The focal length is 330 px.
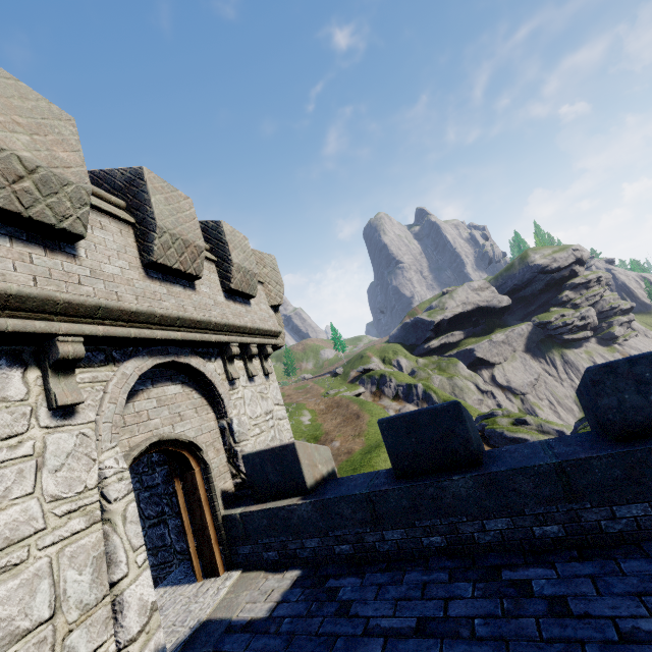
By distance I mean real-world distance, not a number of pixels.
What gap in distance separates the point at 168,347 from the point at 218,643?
4547mm

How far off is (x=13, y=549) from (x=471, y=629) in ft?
15.6

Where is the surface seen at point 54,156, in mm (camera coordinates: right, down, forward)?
(-3400, -2124, 4082)

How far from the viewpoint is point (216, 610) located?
5168 mm

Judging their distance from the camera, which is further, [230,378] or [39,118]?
[230,378]

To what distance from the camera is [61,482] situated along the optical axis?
3.85 m

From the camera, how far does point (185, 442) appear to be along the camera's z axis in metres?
6.29

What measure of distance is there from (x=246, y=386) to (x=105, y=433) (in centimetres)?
418

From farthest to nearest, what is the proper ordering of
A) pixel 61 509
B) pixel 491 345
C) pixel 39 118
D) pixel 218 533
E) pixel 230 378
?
1. pixel 491 345
2. pixel 230 378
3. pixel 218 533
4. pixel 39 118
5. pixel 61 509

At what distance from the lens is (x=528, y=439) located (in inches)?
1382

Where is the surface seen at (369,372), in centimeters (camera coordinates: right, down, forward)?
(870, 931, 6550)

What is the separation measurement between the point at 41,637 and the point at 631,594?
588cm

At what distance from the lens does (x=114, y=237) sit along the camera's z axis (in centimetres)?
530

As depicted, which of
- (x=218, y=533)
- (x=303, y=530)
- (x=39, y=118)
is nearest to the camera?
(x=39, y=118)

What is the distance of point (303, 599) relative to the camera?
481 cm

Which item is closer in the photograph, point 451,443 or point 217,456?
point 451,443

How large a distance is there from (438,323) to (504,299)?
642 inches

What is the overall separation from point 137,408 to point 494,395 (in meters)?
61.6

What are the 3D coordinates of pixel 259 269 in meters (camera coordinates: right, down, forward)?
(-2.23, -1.89, 10.91)

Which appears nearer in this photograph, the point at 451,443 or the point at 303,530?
the point at 451,443

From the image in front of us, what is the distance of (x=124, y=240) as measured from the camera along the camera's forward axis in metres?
5.49

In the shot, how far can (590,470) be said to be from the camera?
404 centimetres

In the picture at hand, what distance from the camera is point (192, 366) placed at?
6.72 m
